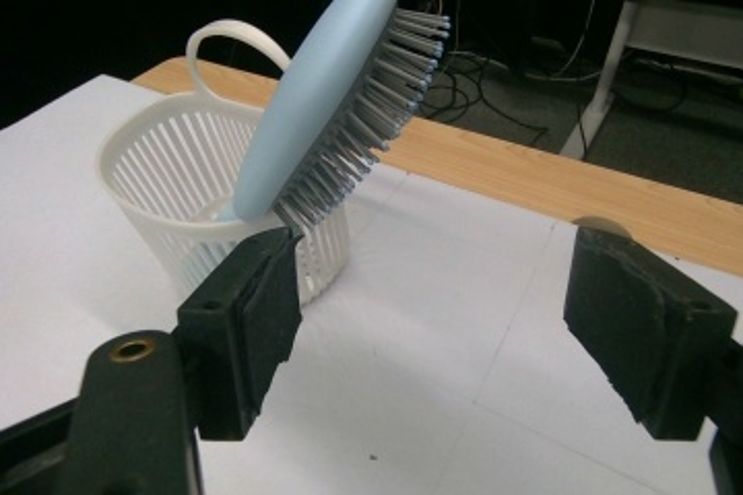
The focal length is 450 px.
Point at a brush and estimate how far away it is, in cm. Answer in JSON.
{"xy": [353, 85], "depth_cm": 13.4}
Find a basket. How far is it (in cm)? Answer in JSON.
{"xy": [172, 155], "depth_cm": 29.6}
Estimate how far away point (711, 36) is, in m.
1.25
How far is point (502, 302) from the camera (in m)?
0.28
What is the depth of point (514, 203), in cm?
36.2
